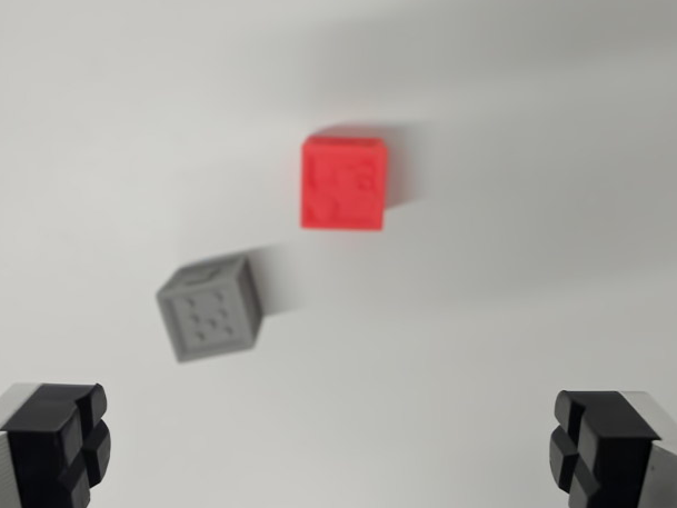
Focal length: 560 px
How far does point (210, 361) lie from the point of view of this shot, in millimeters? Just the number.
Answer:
448
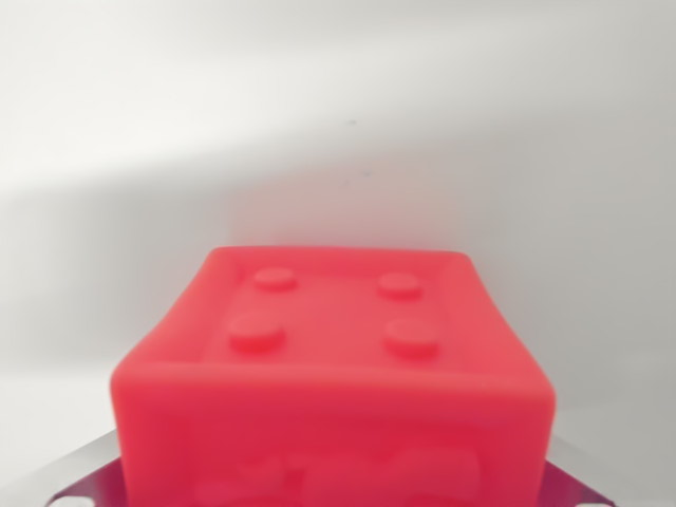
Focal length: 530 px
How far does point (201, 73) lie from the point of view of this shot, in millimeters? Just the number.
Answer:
110
